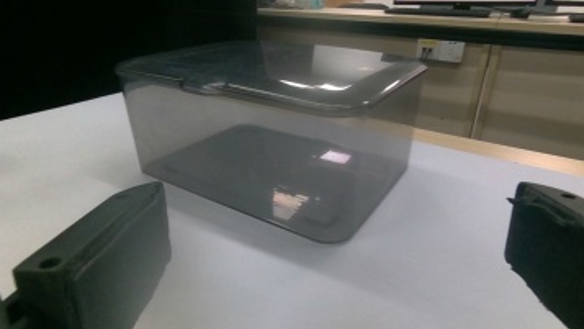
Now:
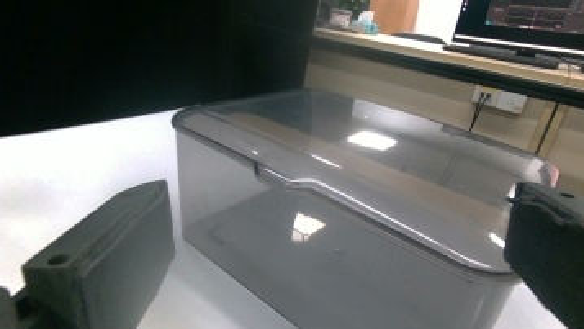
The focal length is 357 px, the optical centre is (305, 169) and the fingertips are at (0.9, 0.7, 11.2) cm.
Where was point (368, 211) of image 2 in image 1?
[262, 94]
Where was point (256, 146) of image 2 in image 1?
[180, 72]
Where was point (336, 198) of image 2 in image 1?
[239, 91]
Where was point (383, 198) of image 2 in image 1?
[275, 85]
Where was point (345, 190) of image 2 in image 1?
[248, 85]
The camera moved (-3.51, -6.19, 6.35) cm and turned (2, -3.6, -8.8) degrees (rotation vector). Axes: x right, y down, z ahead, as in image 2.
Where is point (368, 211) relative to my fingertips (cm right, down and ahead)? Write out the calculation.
Match in image 1: (262, 94)
Lens distortion: small
Without the rotation = (262, 94) rotated by (-2, 3.6, 8.8) degrees = (296, 103)
Parallax in y = 103 − 211 = -108 px
Pixels from centre = 103 − 169 = -66 px
Depth = (focal length × move down − pixels from centre × move ahead) / parallax = (357 × (-6.19) − (-66) × 6.35) / (-108) = (-2209.83 − (-419.1)) / (-108) = -1790.73 / (-108) = 16.6 cm
Right of the camera = (x − centre x) × depth / focal length = (368 − 305) × 16.6 / 357 = 2.9 cm
Down from the camera = (y − centre y) × depth / focal length = (211 − 169) × 16.6 / 357 = 2.0 cm
Offset = (right, down, depth) − fingertips = (2.9, 2.0, 16.6) − (0.9, 0.7, 11.2) = (2.0, 1.3, 5.4) cm
Would the fingertips close on that exact spot? no
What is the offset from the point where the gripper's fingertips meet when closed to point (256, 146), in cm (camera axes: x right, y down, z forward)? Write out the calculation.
Match in image 1: (180, 72)
Lens distortion: small
Without the rotation = (180, 72) rotated by (-2, 3.6, 8.8) degrees = (220, 71)
Parallax in y = 71 − 146 = -75 px
Pixels from centre = 71 − 169 = -98 px
Depth = (focal length × move down − pixels from centre × move ahead) / parallax = (357 × (-6.19) − (-98) × 6.35) / (-75) = (-2209.83 − (-622.3)) / (-75) = -1587.53 / (-75) = 21.2 cm
Right of the camera = (x − centre x) × depth / focal length = (256 − 305) × 21.2 / 357 = -2.9 cm
Down from the camera = (y − centre y) × depth / focal length = (146 − 169) × 21.2 / 357 = -1.4 cm
Offset = (right, down, depth) − fingertips = (-2.9, -1.4, 21.2) − (0.9, 0.7, 11.2) = (-3.8, -2.1, 10.0) cm
Would the fingertips close on that exact spot? no
